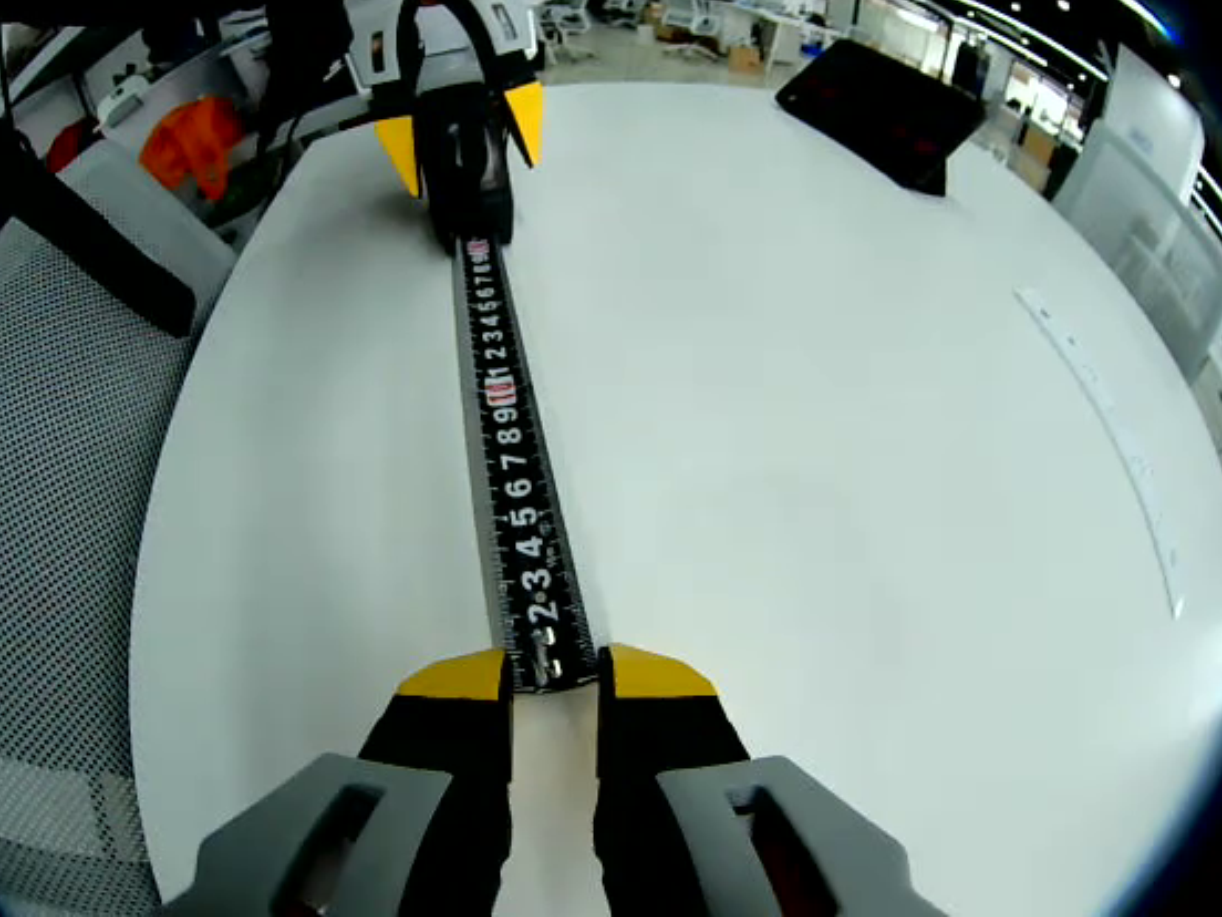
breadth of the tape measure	2.6 centimeters
